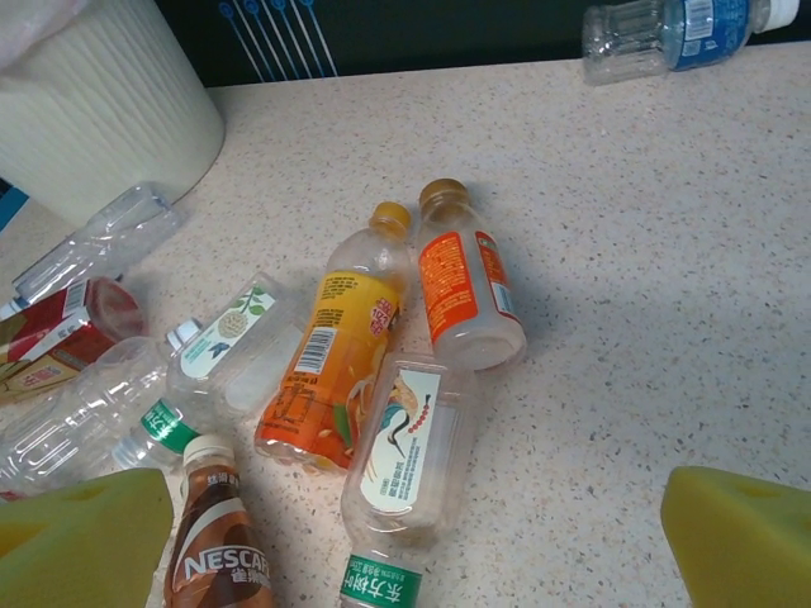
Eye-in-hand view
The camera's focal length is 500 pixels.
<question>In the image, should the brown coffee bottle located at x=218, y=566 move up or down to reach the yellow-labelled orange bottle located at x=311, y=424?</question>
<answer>up</answer>
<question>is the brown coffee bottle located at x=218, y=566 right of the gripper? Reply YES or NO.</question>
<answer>NO</answer>
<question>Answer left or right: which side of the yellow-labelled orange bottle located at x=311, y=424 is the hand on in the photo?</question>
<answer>right</answer>
